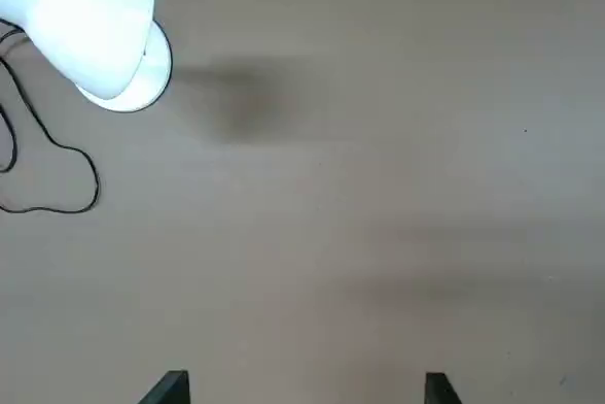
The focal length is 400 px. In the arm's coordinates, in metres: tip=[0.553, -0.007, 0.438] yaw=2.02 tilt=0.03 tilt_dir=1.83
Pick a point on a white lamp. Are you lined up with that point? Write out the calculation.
White lamp: at (102, 48)
Going straight down, the gripper lands at: (322, 243)
Gap right in the image ≈ -0.154 m
Gap up in the image ≈ 0.176 m
Image right, in the arm's axes = (cos(yaw), sin(yaw)) = (cos(2.02), sin(2.02)) = (-0.434, 0.901)
Image up, in the arm's axes = (-sin(yaw), cos(yaw)) = (-0.901, -0.434)
Move = gap right × image right + gap up × image up = -0.154 × (-0.434, 0.901) + 0.176 × (-0.901, -0.434) = (-0.092, -0.215) m
New position = tip + move = (0.553, -0.007) + (-0.092, -0.215) = (0.461, -0.222) m
Distance to move = √((-0.092)² + (-0.215)²) = 0.234 m
Lined up (within 0.02 m)? 0.234 ≥ 0.02, so no
